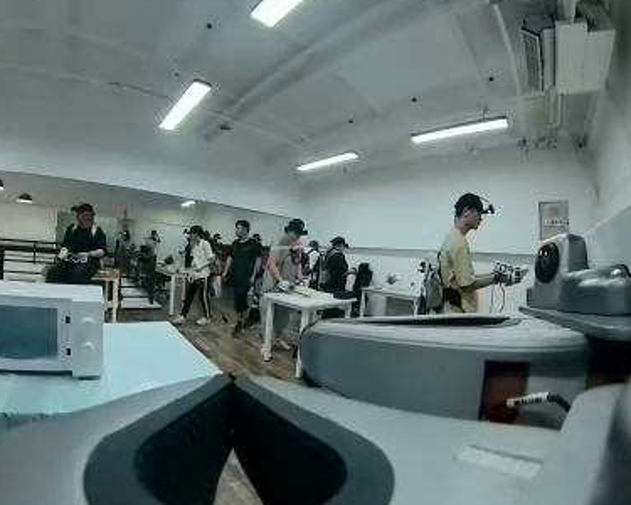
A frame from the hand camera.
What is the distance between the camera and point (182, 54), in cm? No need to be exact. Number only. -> 235
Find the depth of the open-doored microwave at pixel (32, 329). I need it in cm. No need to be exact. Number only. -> 51
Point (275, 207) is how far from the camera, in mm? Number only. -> 5701
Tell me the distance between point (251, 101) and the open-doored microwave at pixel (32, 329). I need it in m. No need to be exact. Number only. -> 3.79
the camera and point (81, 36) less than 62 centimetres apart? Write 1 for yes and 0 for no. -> 0
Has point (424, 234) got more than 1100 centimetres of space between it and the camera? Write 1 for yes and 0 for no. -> 0
